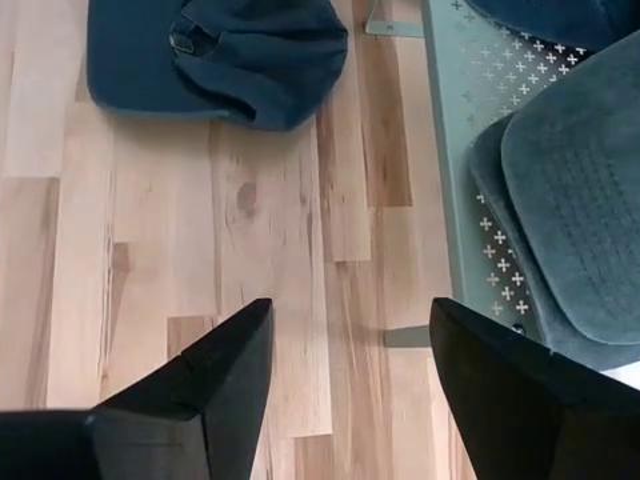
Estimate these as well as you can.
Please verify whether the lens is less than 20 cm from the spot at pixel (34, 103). no
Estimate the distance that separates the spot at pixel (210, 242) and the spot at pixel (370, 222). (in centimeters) 14.4 cm
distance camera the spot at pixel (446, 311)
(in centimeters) 9.6 cm
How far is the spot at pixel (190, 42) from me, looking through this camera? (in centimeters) 38.5 cm
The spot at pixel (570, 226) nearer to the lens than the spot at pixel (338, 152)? yes
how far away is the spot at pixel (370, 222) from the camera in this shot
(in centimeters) 39.9 cm
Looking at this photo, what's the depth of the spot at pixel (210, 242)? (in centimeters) 37.1 cm
